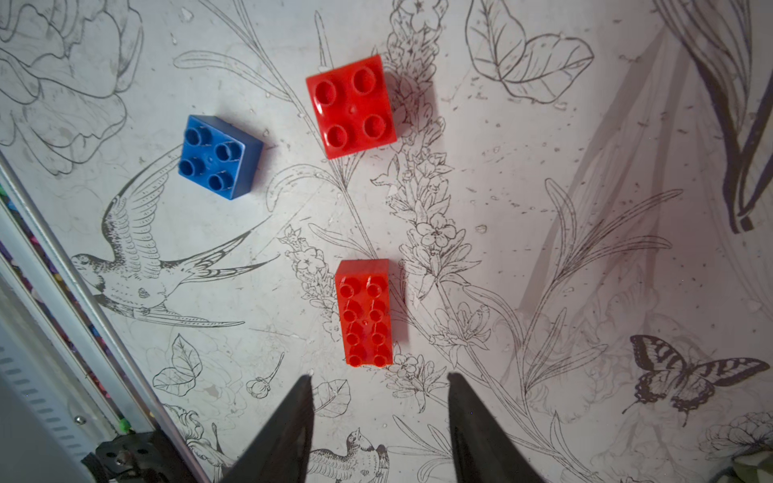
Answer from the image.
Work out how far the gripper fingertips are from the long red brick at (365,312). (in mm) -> Looks like 74 mm.
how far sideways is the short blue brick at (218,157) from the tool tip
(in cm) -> About 8.4 cm to the left, I think.
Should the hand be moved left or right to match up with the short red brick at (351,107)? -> Left, as far as I can tell.
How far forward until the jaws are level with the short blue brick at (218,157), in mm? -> Close to 78 mm.
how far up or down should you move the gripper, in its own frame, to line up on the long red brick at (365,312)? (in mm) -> You'd move 27 mm down.
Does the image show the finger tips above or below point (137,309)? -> In the image, the finger tips are below point (137,309).
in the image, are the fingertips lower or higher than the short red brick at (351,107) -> The fingertips are lower in the image.
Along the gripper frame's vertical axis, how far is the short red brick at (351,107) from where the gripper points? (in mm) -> Shift 82 mm up.
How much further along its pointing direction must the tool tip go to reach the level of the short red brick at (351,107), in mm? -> Around 62 mm to go.
